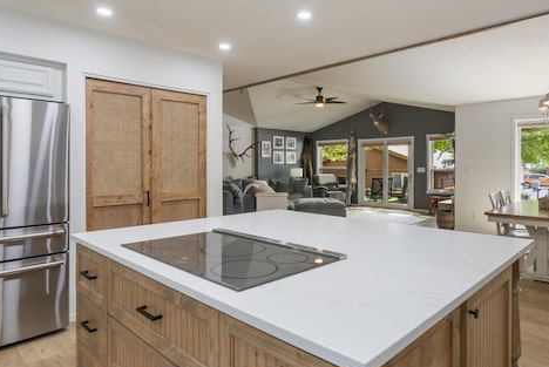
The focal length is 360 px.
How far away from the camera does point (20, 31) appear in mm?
2793

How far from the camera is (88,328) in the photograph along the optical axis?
183cm

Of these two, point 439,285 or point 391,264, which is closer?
point 439,285

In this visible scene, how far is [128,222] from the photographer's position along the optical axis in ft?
11.3

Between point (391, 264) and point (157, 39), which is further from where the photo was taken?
point (157, 39)

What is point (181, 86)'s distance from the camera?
3704 mm

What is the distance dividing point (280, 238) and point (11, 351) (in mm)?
2270

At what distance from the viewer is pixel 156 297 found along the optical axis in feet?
4.37

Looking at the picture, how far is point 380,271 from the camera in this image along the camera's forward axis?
124 centimetres

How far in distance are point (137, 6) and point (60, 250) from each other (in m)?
1.93

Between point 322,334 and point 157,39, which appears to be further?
point 157,39

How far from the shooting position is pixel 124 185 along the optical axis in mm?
3390

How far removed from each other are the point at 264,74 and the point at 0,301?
3.46 m

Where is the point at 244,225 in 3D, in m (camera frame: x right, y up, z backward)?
(-0.17, -0.25, -2.18)

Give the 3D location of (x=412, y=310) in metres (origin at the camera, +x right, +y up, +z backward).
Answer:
(0.35, -0.32, -0.91)

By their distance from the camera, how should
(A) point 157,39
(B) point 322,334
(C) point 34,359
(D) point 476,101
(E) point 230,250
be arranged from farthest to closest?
1. (D) point 476,101
2. (A) point 157,39
3. (C) point 34,359
4. (E) point 230,250
5. (B) point 322,334

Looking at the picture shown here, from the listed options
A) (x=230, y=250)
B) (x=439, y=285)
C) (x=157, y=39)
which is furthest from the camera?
(x=157, y=39)

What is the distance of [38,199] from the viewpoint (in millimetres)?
2767

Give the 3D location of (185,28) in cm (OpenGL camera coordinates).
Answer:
(-74, 131, -305)

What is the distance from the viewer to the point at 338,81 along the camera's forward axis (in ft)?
20.4

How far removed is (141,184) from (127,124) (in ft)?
1.85

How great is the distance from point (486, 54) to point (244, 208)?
5.20m

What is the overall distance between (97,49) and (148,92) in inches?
21.0
